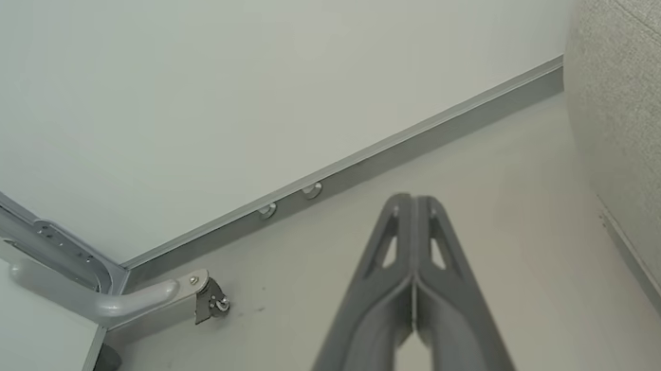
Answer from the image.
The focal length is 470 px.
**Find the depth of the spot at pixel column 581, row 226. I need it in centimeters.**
54.6 centimetres

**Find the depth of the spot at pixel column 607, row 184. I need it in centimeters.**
36.1 centimetres

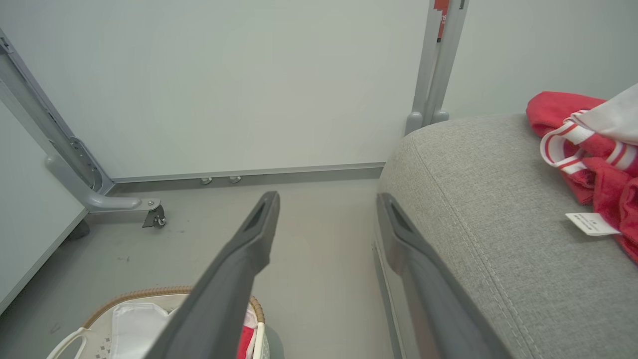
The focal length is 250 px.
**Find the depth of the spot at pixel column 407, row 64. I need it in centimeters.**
57.4 centimetres

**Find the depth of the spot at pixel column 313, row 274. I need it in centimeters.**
56.4 centimetres

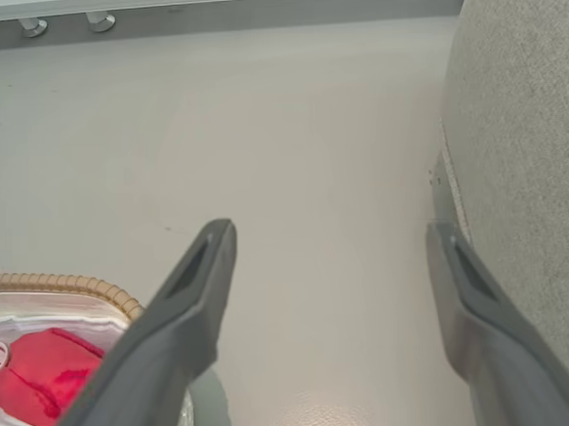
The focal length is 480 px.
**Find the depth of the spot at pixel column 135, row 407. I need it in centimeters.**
6.9 centimetres

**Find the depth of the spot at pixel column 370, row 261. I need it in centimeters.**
45.6 centimetres

